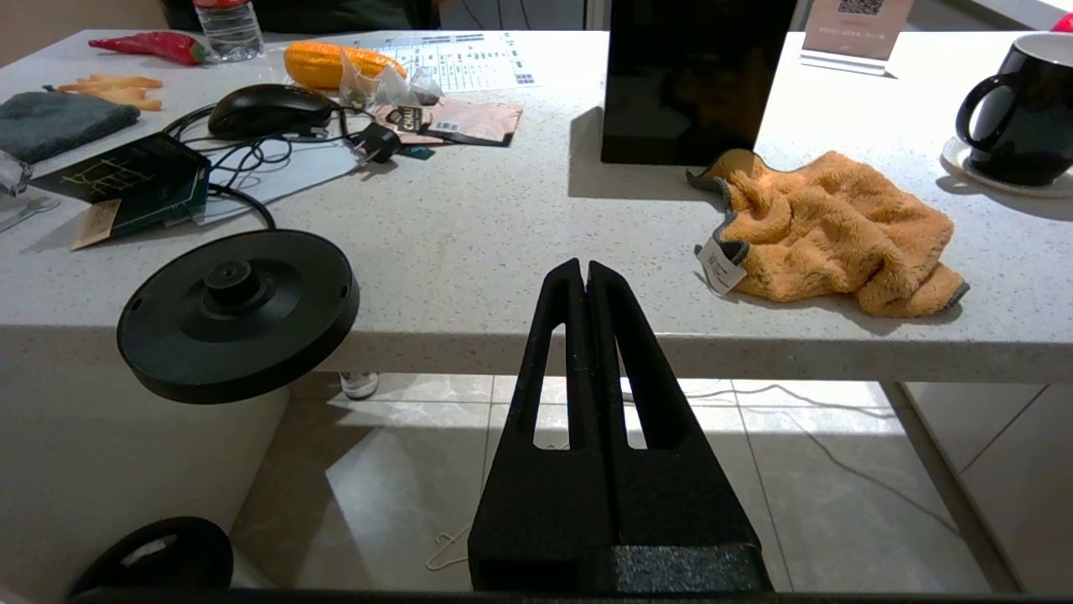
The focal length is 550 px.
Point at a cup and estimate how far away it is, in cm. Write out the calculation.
Pixel: (1018, 118)
Endpoints: (1014, 42), (1014, 184)
Span in the image = 184 − 42 = 142 px
Real span ≈ 11.1 cm
Distance = focal length × real span / span in the image = 550 × 11.1 / 142 = 43.0 cm
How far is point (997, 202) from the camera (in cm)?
44.2
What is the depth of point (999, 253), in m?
0.393
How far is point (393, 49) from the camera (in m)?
0.733
